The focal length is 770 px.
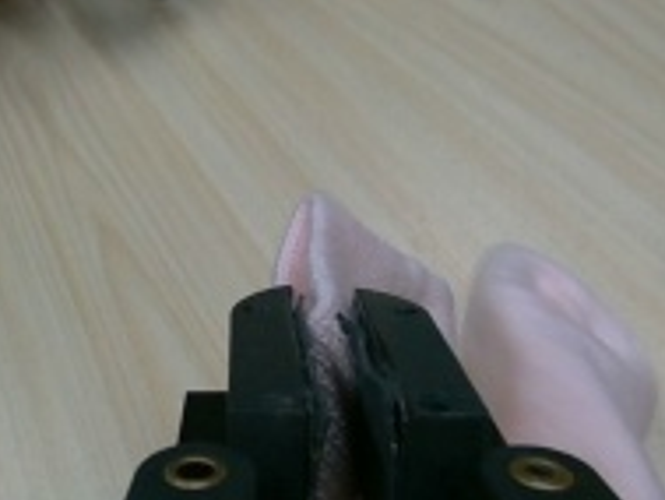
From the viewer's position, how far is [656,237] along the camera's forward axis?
22.7cm

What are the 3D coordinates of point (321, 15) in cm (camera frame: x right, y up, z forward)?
(-0.5, 9.2, 31.1)

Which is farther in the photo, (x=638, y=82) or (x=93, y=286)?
(x=638, y=82)

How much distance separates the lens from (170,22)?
31.8cm

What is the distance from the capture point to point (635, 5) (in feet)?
0.964

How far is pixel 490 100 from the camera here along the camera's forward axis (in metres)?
0.269

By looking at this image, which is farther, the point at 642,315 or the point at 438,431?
the point at 642,315

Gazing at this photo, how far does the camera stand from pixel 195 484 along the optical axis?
68 mm

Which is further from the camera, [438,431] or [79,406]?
[79,406]

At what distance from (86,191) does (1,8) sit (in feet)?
0.443

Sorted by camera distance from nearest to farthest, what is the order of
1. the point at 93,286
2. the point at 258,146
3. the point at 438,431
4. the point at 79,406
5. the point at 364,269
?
the point at 438,431 → the point at 364,269 → the point at 79,406 → the point at 93,286 → the point at 258,146

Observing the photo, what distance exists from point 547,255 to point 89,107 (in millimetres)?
175

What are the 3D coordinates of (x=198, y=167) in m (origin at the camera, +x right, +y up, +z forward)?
(-0.046, 0.028, 0.262)

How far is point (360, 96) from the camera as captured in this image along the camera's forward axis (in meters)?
0.277

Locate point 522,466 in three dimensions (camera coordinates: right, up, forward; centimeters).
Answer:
(1.8, -2.1, 7.4)

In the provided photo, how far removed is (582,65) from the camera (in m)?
0.277

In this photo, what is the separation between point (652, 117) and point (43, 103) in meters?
0.217

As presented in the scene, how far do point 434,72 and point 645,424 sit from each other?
0.476 feet

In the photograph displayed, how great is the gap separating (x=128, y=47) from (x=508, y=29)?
5.80 inches

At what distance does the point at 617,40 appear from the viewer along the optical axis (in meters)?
0.283

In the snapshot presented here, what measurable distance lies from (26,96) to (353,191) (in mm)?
143

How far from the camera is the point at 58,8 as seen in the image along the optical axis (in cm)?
33.4

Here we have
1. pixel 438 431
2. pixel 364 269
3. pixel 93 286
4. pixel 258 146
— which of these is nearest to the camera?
pixel 438 431
